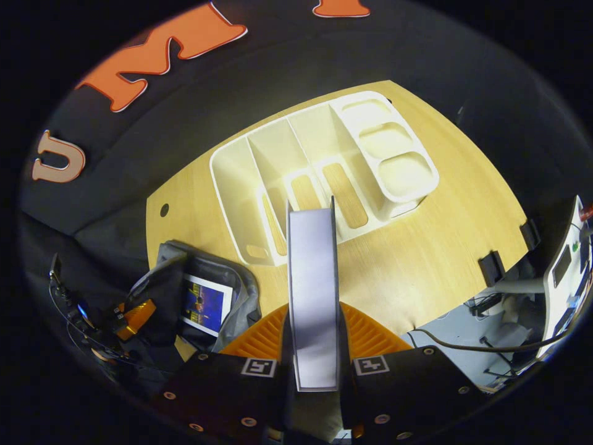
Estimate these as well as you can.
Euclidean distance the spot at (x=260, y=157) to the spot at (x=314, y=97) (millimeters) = 354
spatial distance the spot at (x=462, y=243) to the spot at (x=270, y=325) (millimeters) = 389
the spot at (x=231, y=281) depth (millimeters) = 394
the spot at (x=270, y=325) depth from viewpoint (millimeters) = 110
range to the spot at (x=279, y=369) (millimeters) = 60
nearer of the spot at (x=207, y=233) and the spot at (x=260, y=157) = spot at (x=260, y=157)
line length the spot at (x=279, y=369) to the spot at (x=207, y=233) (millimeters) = 511
